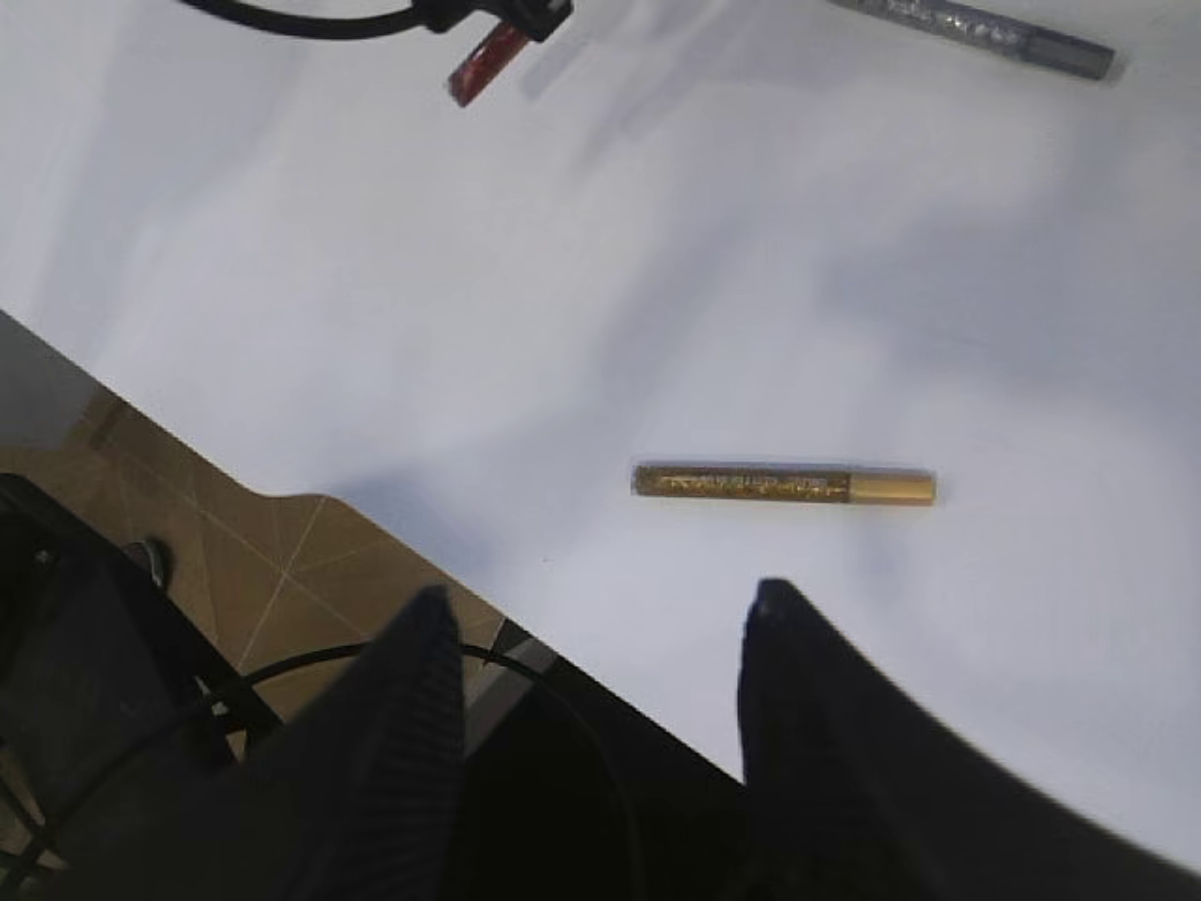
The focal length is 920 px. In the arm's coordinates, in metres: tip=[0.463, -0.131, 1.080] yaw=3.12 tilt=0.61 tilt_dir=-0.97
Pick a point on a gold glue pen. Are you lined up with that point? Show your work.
Gold glue pen: pixel (657, 479)
Where the gripper would land if lowered straight down: (840, 506)
Offset right in the picture ≈ -0.081 m
Offset up in the picture ≈ 0.011 m
Picture right, in the arm's axes = (cos(yaw), sin(yaw)) = (cos(3.12), sin(3.12)) = (-1.000, 0.022)
Picture up, in the arm's axes = (-sin(yaw), cos(yaw)) = (-0.022, -1.000)
Move = offset right × picture right + offset up × picture up = -0.081 × (-1.000, 0.022) + 0.011 × (-0.022, -1.000) = (0.081, -0.013) m
New position = tip + move = (0.463, -0.131) + (0.081, -0.013) = (0.544, -0.144) m
Length of the move = √(0.081² + (-0.013)²) = 0.082 m
Lined up (within 0.02 m)? 0.082 ≥ 0.02, so no
